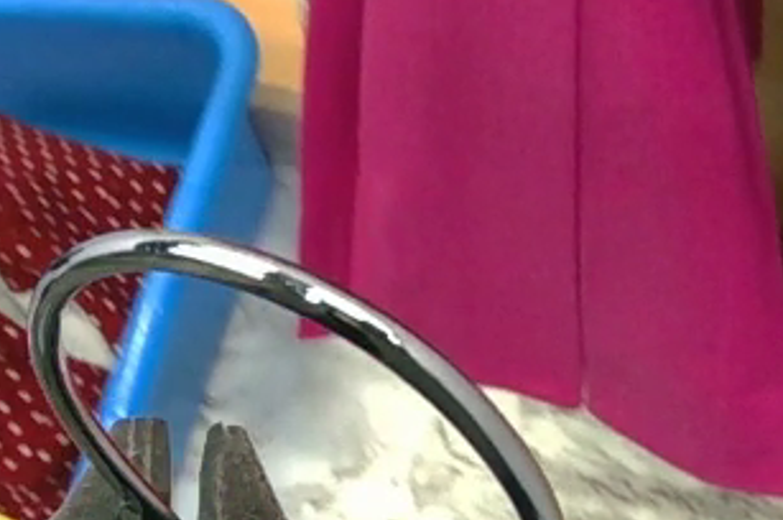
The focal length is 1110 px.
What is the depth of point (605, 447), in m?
0.513
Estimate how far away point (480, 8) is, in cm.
24.0
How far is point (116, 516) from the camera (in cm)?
10.6
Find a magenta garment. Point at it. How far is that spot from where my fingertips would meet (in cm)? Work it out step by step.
Where the fingertips would meet: pixel (191, 445), depth ≈ 14.9 cm
Magenta garment: pixel (536, 146), depth ≈ 25.6 cm
Forward = object depth - fingertip depth = 25.6 - 14.9 = 10.7 cm
Right of the fingertips ≈ 7.6 cm
Down from the fingertips ≈ -5.5 cm
Total distance = sqrt(forward^2 + right^2 + down^2) = sqrt(10.7^2 + 7.6^2 + (-5.5)^2) = 14.2 cm
